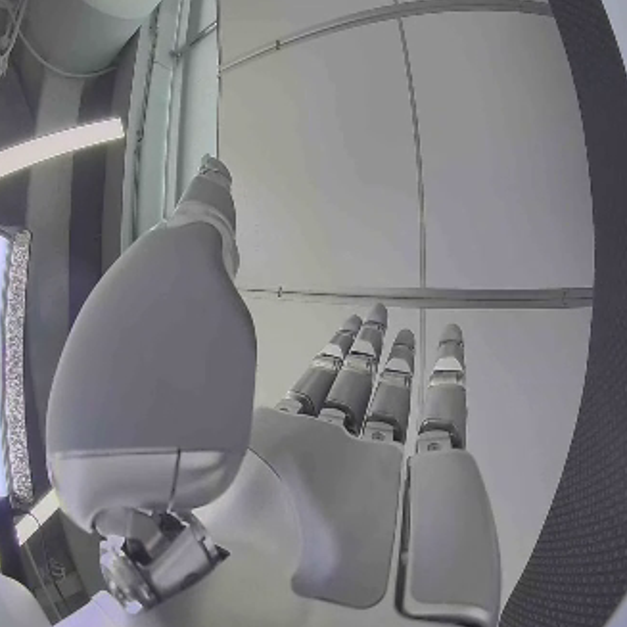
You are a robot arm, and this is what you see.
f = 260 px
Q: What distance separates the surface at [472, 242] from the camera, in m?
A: The camera sees the surface at [472, 242] at a depth of 0.780 m.
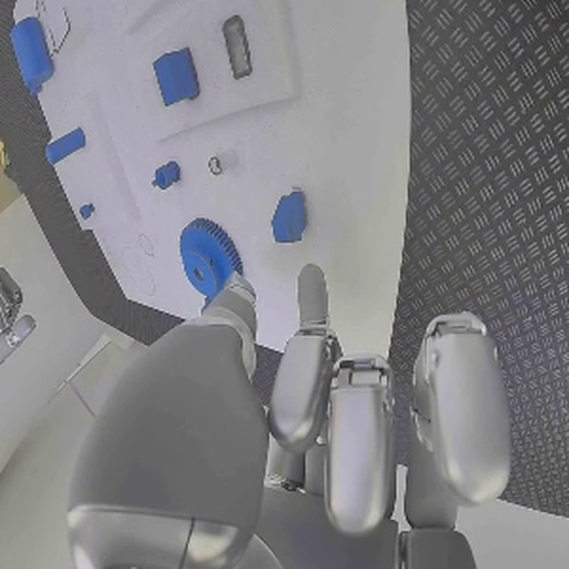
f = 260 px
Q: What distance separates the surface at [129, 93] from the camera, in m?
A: The camera sees the surface at [129, 93] at a depth of 0.152 m.
